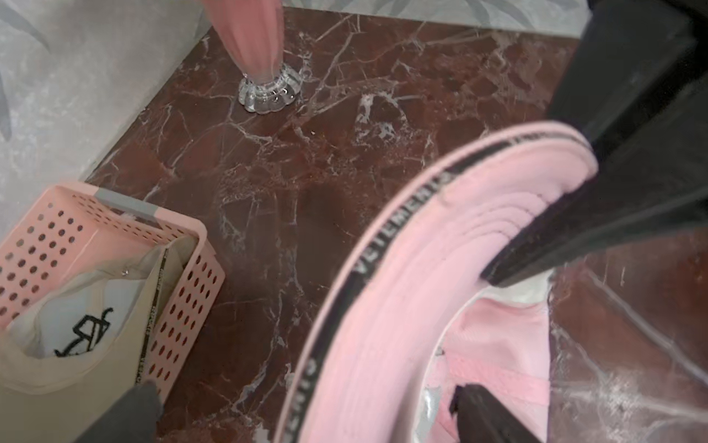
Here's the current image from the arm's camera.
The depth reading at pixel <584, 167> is 10.1 cm.
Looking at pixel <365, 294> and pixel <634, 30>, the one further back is pixel <634, 30>.
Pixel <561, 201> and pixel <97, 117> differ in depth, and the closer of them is pixel <561, 201>.
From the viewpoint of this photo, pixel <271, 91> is 49.4 cm away.
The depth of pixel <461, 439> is 9.8 cm.
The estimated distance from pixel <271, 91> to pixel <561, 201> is 45.3 cm.
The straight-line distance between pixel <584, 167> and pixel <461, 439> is 6.9 cm.
